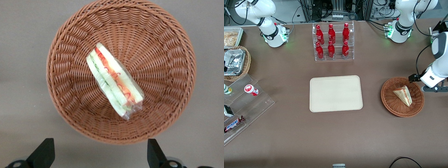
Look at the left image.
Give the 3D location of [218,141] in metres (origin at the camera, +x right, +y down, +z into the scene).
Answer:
(0.280, 0.149, 0.401)

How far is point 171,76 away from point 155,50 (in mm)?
67

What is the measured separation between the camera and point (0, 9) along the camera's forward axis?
33.6cm

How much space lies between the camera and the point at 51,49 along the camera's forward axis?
11.68 inches

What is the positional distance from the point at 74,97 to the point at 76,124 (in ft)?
0.200

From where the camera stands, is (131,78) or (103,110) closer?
(131,78)

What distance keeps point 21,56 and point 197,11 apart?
0.392 metres

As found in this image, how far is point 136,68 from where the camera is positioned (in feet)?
1.124

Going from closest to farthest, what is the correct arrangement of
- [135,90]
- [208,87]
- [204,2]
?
[135,90] < [204,2] < [208,87]

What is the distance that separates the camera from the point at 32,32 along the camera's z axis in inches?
13.58

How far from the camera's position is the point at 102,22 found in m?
0.318

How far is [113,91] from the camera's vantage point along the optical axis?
25.6cm

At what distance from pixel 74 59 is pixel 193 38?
0.262 metres

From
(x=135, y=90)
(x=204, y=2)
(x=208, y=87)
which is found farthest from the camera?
(x=208, y=87)

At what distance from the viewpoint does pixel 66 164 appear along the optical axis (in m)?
0.423

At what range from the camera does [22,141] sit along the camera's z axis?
407mm

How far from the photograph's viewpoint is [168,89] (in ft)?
1.145

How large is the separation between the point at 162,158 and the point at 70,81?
28.2cm

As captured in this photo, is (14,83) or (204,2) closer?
(204,2)

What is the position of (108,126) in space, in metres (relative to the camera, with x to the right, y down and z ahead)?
(-0.007, 0.100, 0.364)

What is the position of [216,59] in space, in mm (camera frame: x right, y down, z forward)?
(236, -55, 353)

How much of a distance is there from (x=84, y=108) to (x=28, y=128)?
0.532 ft

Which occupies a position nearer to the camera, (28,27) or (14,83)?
(28,27)
